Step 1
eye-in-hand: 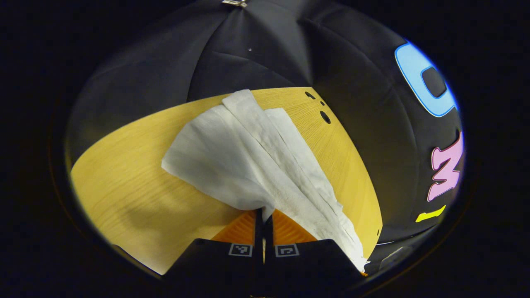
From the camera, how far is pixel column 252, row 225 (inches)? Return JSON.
{"estimate_in": 3.6}
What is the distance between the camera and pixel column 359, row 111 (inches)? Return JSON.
{"estimate_in": 14.8}
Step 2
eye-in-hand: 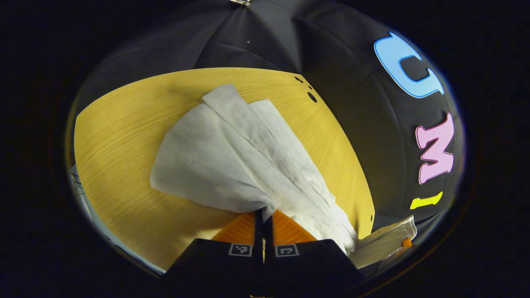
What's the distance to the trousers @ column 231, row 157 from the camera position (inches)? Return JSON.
{"estimate_in": 5.5}
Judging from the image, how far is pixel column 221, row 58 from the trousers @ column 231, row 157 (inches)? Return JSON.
{"estimate_in": 21.0}
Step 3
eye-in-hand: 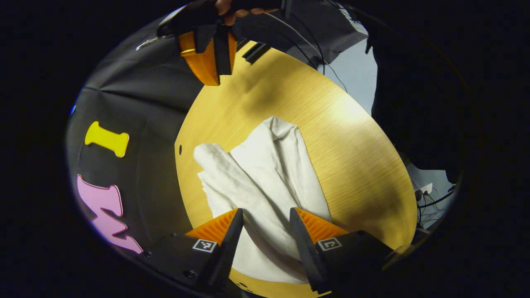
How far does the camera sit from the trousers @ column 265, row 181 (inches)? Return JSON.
{"estimate_in": 6.3}
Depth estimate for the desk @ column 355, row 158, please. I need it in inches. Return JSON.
{"estimate_in": 4.4}
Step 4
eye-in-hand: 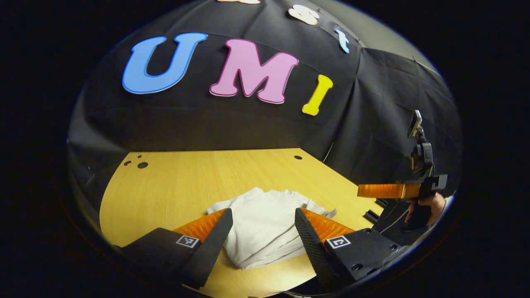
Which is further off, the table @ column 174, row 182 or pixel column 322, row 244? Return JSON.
{"estimate": "table @ column 174, row 182"}
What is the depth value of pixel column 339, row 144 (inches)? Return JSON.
{"estimate_in": 30.7}
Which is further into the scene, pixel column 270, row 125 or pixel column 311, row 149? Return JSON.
{"estimate": "pixel column 311, row 149"}
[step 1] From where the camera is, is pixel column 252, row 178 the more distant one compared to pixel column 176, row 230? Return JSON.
{"estimate": true}
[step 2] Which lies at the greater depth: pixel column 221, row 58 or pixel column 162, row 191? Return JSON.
{"estimate": "pixel column 221, row 58"}
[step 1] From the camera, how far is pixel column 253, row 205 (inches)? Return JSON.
{"estimate_in": 4.8}
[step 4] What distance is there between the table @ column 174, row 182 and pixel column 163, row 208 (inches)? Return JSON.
{"estimate_in": 4.3}
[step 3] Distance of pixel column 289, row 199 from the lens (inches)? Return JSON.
{"estimate_in": 5.4}
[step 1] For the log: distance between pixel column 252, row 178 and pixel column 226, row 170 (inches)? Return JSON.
{"estimate_in": 1.3}
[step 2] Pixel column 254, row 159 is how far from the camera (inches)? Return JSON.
{"estimate_in": 6.2}
